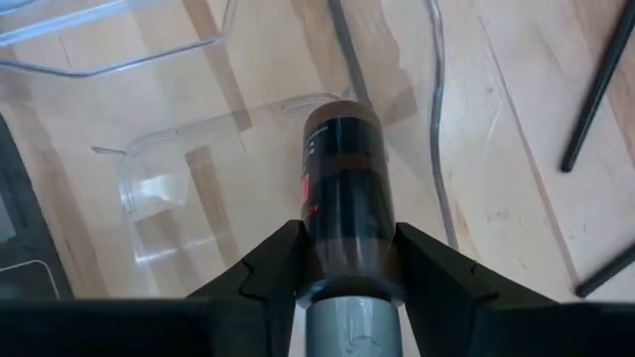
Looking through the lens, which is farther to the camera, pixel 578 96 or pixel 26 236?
pixel 26 236

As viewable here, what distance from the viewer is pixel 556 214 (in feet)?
0.545

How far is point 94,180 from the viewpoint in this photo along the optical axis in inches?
7.44

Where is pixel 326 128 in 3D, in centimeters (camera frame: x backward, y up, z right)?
(-11.1, 1.8, 0.3)

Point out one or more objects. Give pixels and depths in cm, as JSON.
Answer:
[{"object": "cap", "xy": [354, 327], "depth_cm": 7.4}, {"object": "small brown paint bottle", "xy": [341, 188], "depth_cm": 9.6}]

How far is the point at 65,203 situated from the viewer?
19.1 cm

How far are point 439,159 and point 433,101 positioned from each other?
0.101 ft

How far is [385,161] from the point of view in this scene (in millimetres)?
110

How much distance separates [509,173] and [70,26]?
26.1 cm

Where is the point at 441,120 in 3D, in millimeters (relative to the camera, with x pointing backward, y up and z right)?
(-170, 32, 65)

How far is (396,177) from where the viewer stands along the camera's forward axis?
0.173 meters

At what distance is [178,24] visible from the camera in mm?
182

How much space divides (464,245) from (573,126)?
0.082 m

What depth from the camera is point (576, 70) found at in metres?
0.163

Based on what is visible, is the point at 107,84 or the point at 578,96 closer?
the point at 578,96

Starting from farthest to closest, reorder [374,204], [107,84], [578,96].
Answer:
[107,84] → [578,96] → [374,204]

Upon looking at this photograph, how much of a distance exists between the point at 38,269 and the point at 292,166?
160 mm

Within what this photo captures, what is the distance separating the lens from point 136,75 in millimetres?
185
